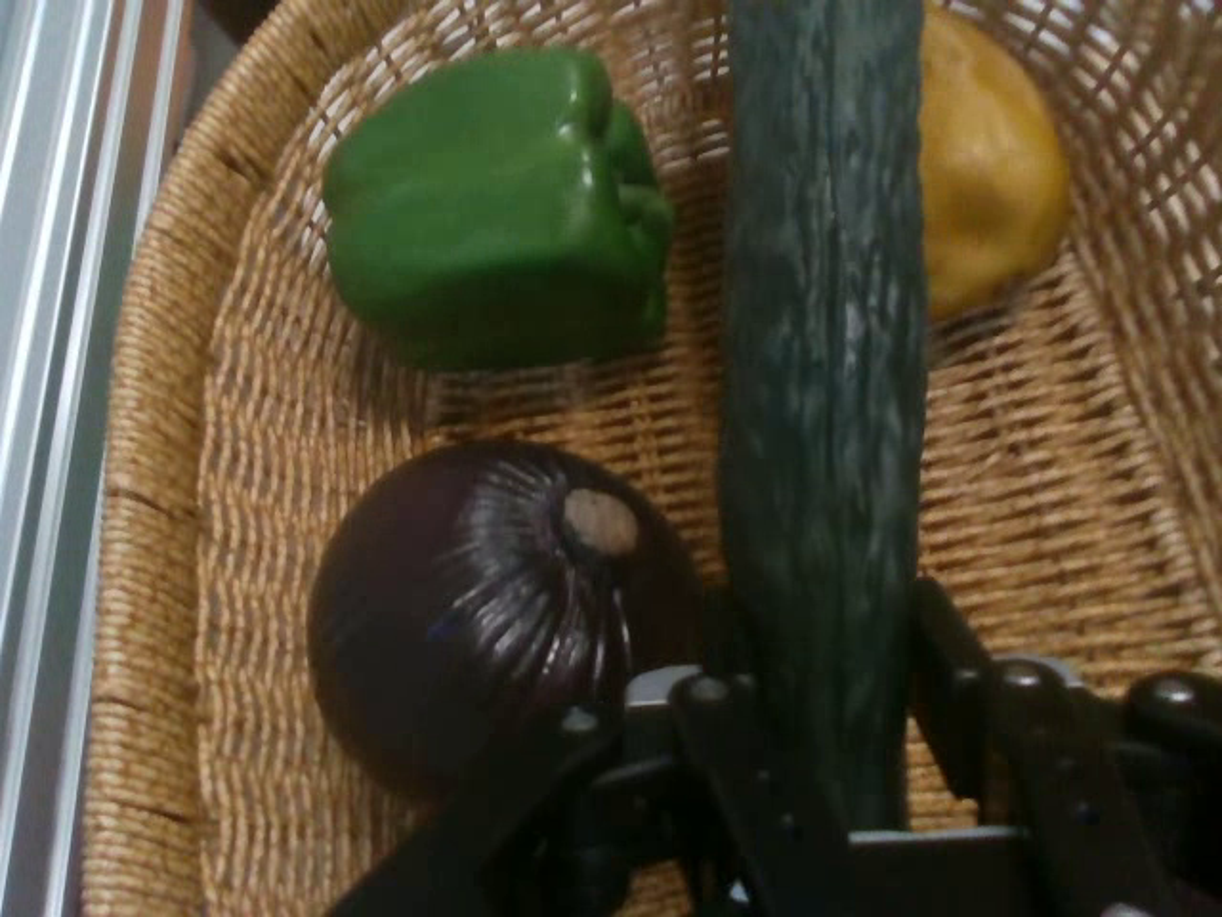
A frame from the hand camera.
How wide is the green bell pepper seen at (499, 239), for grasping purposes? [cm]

8.0 centimeters

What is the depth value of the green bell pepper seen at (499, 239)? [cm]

26.2 centimeters

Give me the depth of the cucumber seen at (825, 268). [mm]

161 millimeters

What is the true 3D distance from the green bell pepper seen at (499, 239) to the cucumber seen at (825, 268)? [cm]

11.7 centimeters

